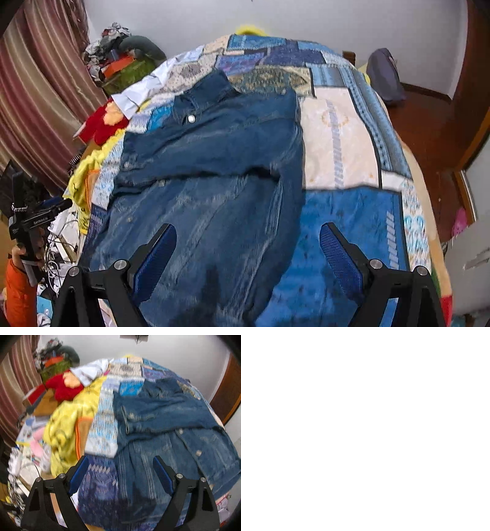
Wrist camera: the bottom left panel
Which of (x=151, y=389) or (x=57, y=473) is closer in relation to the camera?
(x=57, y=473)

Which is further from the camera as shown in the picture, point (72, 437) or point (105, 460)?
point (105, 460)

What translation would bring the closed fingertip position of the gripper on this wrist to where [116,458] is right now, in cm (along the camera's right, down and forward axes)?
(-1.2, 3.8, 11.7)

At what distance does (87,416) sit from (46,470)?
0.960 feet

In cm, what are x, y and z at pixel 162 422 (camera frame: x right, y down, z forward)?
(14.3, -3.1, 29.0)

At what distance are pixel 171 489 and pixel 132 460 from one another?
0.577 feet

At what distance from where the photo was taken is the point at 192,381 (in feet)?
4.033

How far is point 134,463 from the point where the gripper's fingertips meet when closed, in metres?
0.108

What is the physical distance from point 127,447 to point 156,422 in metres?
0.126

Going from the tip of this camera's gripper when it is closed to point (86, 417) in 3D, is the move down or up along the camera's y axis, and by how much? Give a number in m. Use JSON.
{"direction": "up", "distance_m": 0.080}

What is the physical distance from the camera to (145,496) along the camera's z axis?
0.162 meters

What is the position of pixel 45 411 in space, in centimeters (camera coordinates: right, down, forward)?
(-44.2, -12.5, 40.2)

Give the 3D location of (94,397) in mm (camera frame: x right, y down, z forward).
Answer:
(-98, -131, 325)

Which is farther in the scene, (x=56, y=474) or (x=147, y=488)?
(x=56, y=474)

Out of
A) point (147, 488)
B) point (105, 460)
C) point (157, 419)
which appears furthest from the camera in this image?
point (157, 419)

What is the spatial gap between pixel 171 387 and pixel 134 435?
1.043 ft

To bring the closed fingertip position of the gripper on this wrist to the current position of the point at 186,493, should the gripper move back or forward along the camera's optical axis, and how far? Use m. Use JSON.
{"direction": "back", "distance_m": 0.085}

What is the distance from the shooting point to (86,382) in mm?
467

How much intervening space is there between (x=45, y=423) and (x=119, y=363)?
0.675 metres

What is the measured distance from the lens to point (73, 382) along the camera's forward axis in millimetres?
415

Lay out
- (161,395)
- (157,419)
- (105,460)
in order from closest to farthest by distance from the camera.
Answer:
1. (105,460)
2. (157,419)
3. (161,395)

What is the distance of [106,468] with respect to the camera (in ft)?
0.776

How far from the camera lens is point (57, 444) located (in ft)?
0.633

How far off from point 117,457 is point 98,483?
0.090 meters

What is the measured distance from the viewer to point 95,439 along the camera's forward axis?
0.252 metres

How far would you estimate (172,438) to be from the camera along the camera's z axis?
0.833ft

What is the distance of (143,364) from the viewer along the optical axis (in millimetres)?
594
